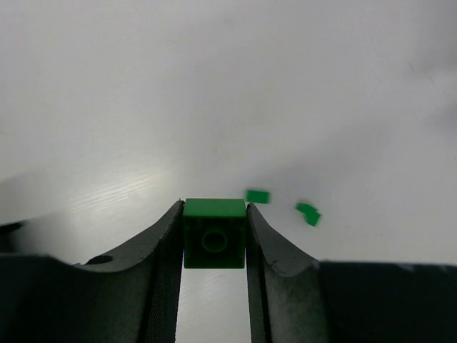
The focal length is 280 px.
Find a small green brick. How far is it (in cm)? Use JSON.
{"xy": [260, 196], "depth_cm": 35.7}
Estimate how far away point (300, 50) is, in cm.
37.2
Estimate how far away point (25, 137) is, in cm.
33.5
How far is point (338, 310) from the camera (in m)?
0.03
